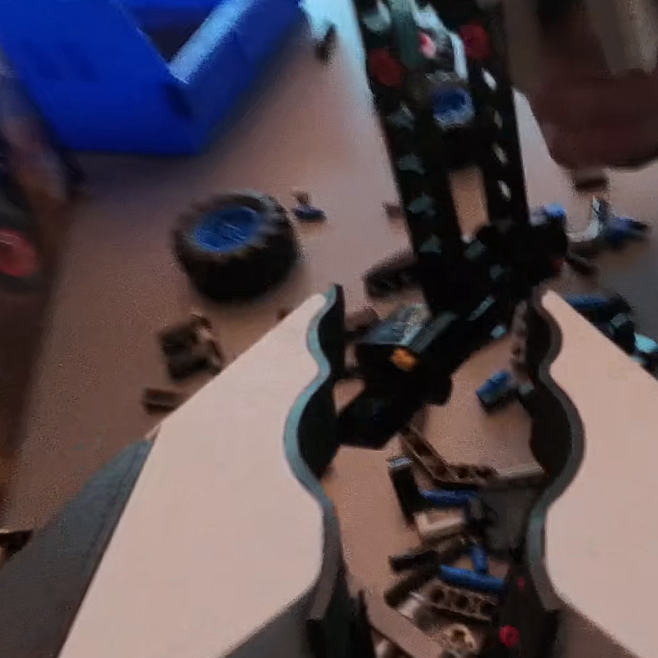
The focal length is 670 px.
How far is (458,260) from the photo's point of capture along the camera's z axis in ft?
0.444

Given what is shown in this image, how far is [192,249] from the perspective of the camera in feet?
1.064

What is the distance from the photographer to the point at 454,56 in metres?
0.390

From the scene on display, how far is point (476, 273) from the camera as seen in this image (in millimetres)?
138

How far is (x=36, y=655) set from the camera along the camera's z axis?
69 millimetres

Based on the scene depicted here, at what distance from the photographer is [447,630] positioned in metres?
0.202

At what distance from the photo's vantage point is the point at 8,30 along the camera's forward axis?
1.269 feet

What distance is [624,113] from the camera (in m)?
0.215

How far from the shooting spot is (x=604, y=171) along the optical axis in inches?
12.62
